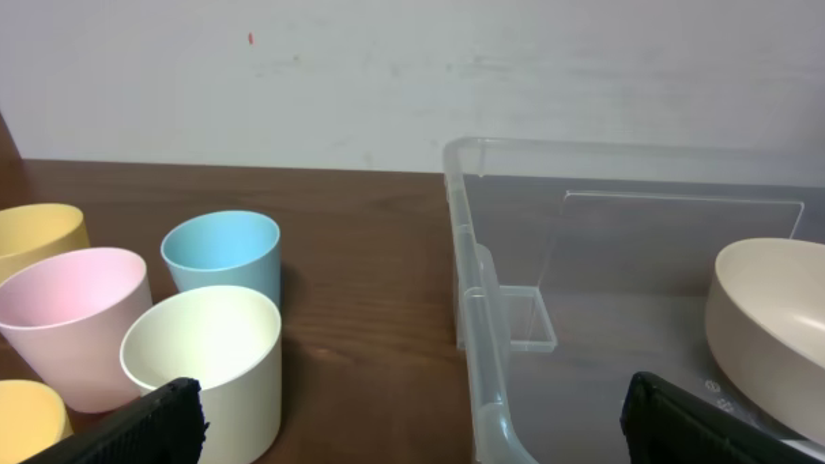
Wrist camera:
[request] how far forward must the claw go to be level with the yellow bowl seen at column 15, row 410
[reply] 7.5 centimetres
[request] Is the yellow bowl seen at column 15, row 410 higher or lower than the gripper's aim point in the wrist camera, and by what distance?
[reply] 8.4 centimetres down
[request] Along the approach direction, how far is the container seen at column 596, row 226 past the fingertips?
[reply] 25.2 centimetres
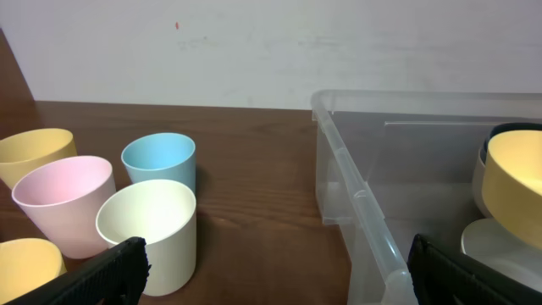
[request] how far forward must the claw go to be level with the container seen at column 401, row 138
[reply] 25.1 centimetres
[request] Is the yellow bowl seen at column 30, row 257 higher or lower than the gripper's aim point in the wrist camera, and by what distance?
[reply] 8.4 centimetres down
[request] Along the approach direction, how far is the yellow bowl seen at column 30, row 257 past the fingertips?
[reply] 7.5 centimetres
